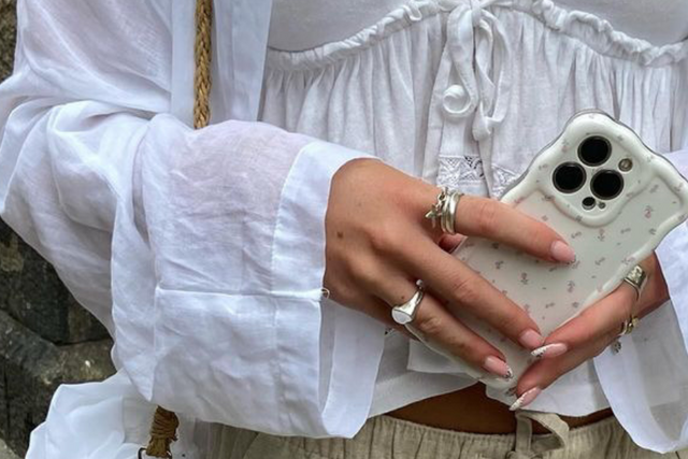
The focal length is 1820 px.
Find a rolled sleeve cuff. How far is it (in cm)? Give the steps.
Location: (313, 319)
Endpoints: (302, 149), (332, 433)
Size in pixels = √((332 − 302)² + (433 − 149)²) = 286 px
True size ≈ 15.8 cm
Distance = focal length × true size / size in pixels = 1820 × 15.8 / 286 = 100.5 cm
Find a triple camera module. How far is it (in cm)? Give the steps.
Location: (598, 178)
Endpoints: (555, 186), (630, 160)
Size in pixels = √((630 − 555)² + (186 − 160)²) = 79 px
True size ≈ 4.2 cm
Distance = focal length × true size / size in pixels = 1820 × 4.2 / 79 = 96.8 cm
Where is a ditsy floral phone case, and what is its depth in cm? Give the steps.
Location: (590, 220)
Endpoints: (466, 371), (644, 145)
Size in pixels = √((644 − 466)² + (371 − 145)²) = 288 px
True size ≈ 15.4 cm
Distance = focal length × true size / size in pixels = 1820 × 15.4 / 288 = 97.3 cm
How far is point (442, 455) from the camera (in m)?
1.081
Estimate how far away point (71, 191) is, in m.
1.078
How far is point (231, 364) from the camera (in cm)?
102.6
